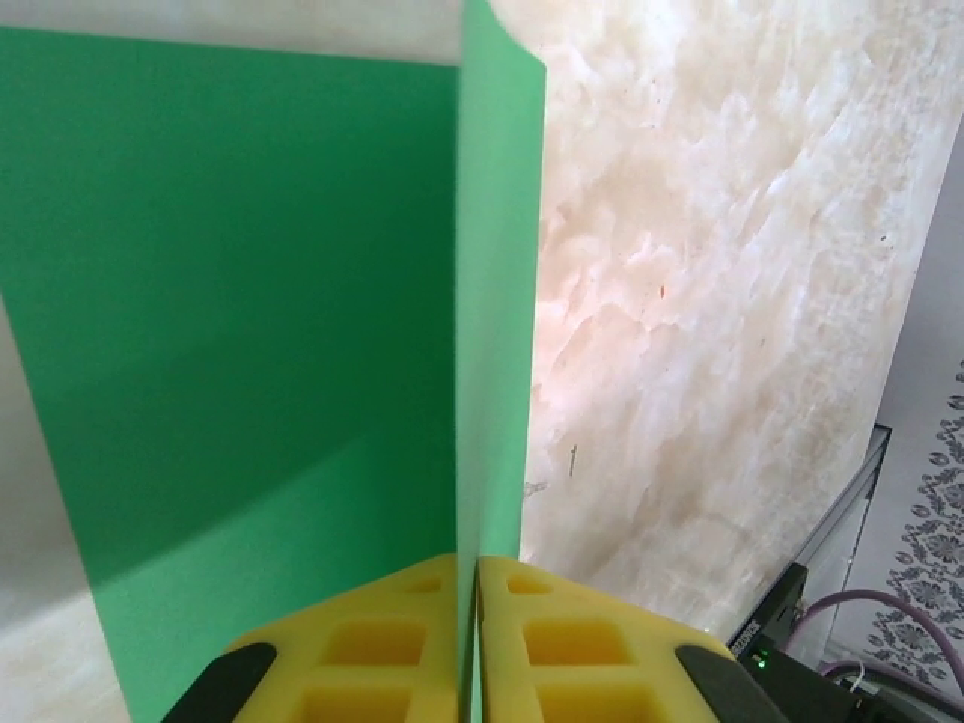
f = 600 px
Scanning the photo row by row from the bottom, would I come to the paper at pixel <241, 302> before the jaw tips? no
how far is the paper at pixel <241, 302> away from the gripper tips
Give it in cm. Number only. 5.7
